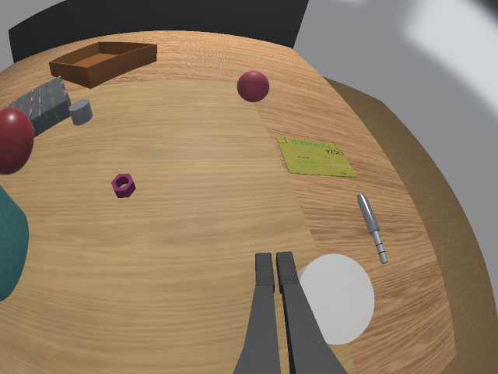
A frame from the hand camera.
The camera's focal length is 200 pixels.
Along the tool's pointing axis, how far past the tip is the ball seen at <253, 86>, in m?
0.163 metres
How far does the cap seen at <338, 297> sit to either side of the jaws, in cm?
right 3.9 centimetres
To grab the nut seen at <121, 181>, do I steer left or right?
left
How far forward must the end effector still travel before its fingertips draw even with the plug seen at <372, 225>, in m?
0.035 metres
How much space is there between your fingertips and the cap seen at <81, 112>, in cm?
23.9 centimetres
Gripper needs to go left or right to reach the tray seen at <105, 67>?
left
